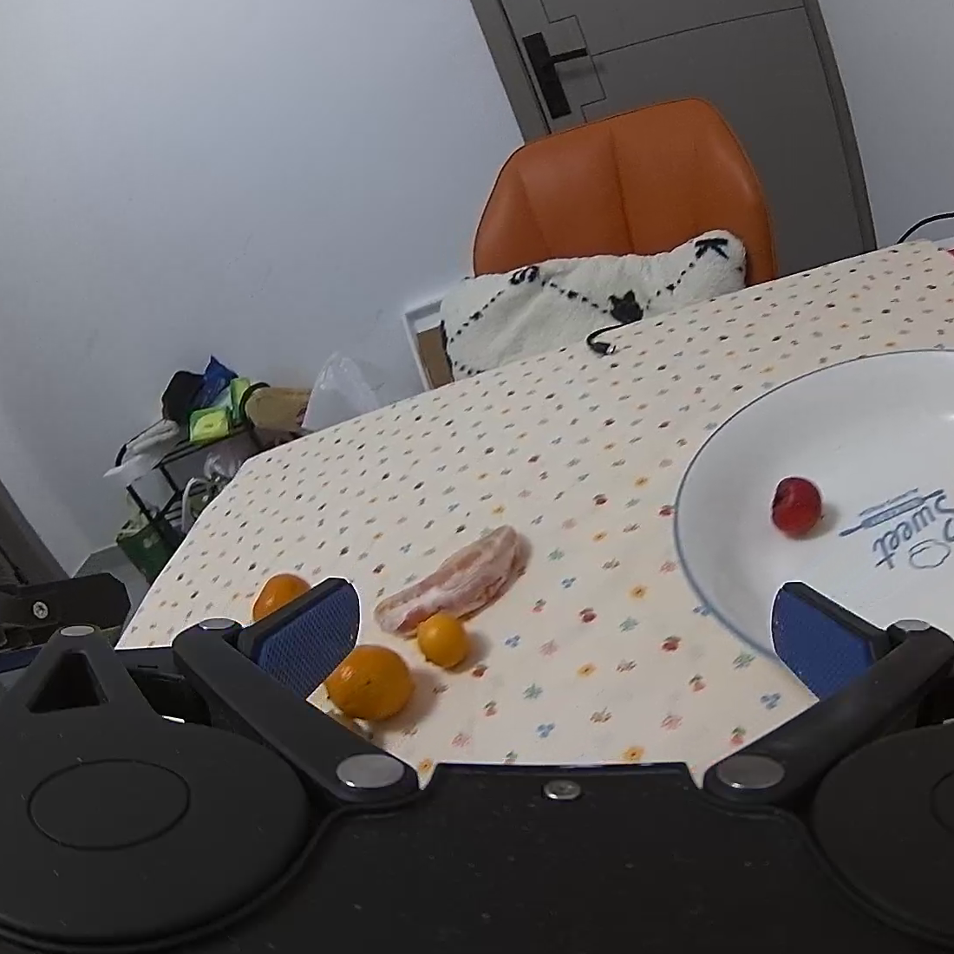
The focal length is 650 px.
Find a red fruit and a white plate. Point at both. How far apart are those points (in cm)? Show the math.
Red fruit: at (796, 508), depth: about 26.4 cm
White plate: at (883, 430), depth: about 29.8 cm
Difference in the image plane: about 7.0 cm
Depth difference = 29.8 - 26.4 = 3.4 cm
Total distance = sqrt(difference in the image plane^2 + depth difference^2) = sqrt(7.0^2 + 3.4^2) = 7.8 cm
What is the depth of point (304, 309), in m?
1.78
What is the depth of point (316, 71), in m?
1.46
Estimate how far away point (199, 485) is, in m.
1.73
